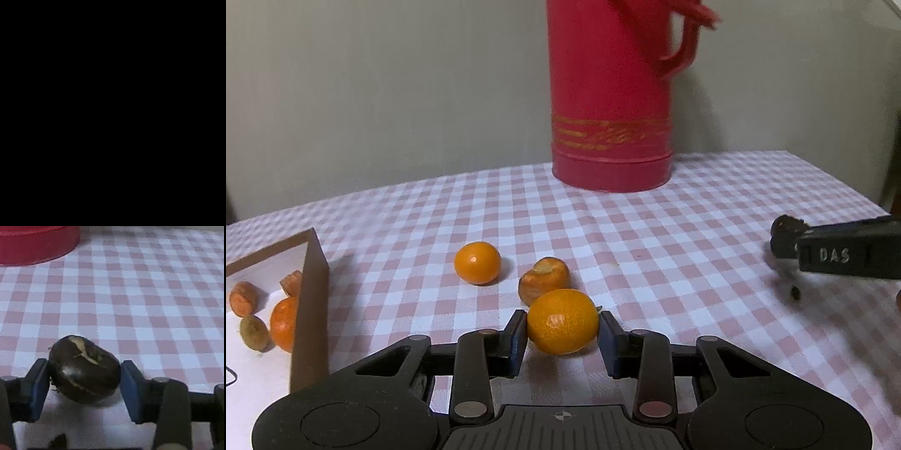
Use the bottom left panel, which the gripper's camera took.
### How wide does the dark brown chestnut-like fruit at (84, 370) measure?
Around 0.037 m across.

